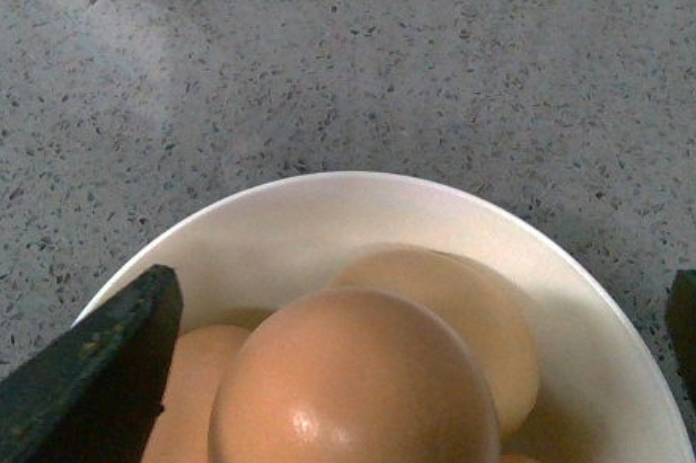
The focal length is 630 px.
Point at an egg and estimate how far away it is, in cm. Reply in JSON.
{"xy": [355, 405], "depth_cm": 7.4}
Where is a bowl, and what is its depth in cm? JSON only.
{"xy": [264, 247], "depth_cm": 13.9}
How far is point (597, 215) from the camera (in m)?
0.191
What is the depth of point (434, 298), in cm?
12.5
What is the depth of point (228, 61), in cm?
22.7
